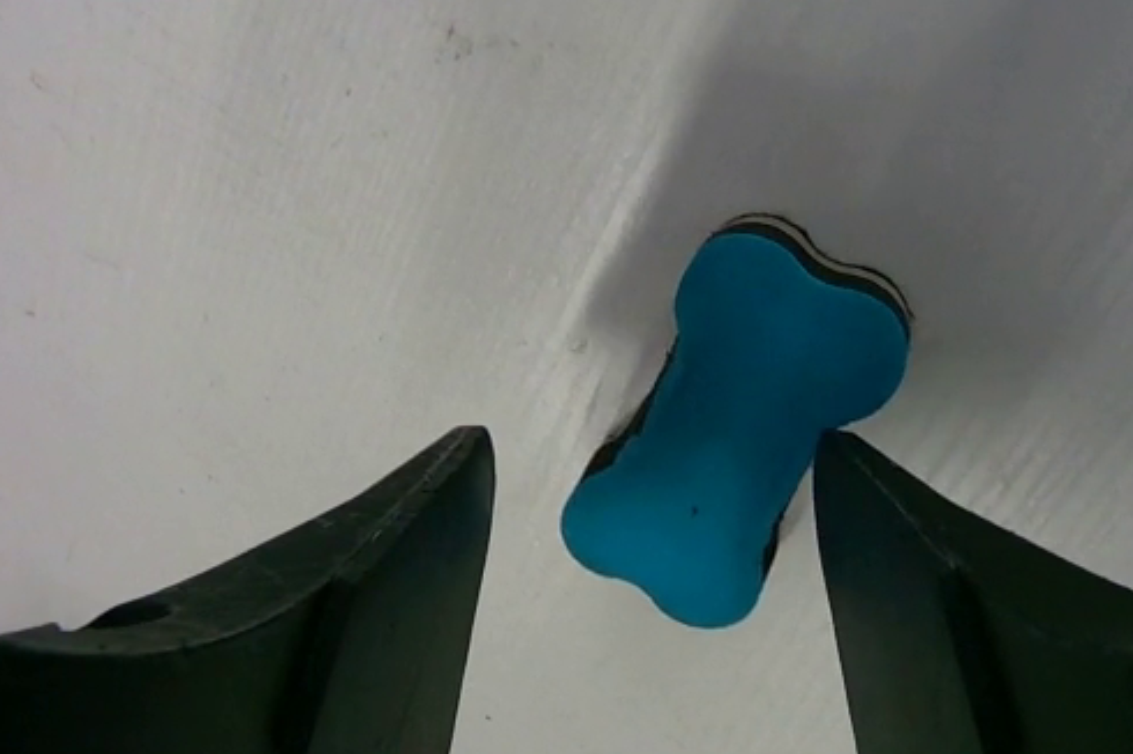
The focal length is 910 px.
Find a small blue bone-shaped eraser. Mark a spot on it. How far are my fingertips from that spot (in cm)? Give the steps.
Where the fingertips would meet: at (636, 438), depth ≈ 14.9 cm
Small blue bone-shaped eraser: at (738, 426), depth ≈ 15.2 cm
Forward = object depth - fingertip depth = 15.2 - 14.9 = 0.3 cm
Right of the fingertips ≈ 1.7 cm
Down from the fingertips ≈ -0.1 cm
Straight-line distance = √(forward² + right² + down²) = √(0.3² + 1.7² + (-0.1)²) = 1.7 cm
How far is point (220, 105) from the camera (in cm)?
18.2
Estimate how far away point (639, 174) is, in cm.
16.4
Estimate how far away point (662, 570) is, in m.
0.16
